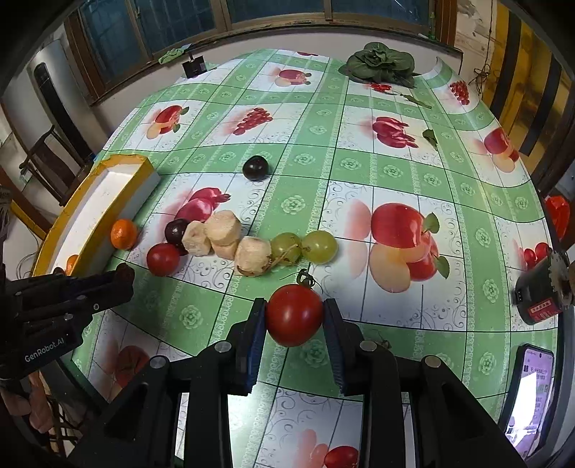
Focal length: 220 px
> Is it false that the orange @ [124, 231] sits right of the photo's centre?
Options: yes | no
yes
> If the orange @ [124, 231] were put where the red tomato @ [294, 311] is and the red tomato @ [294, 311] where the orange @ [124, 231] is, would the red tomato @ [294, 311] be moving toward the camera?
Options: yes | no
no
> If the red tomato @ [294, 311] and the orange @ [124, 231] swapped places, on which side of the red tomato @ [294, 311] would the orange @ [124, 231] then be in the image, right or left?
Options: left | right
right
> By the rule that equal-sized things look smaller with distance, which of two equal-sized objects at these positions would seem smallest, the orange @ [124, 231] or the red tomato @ [294, 311]?
Options: the orange | the red tomato
the orange
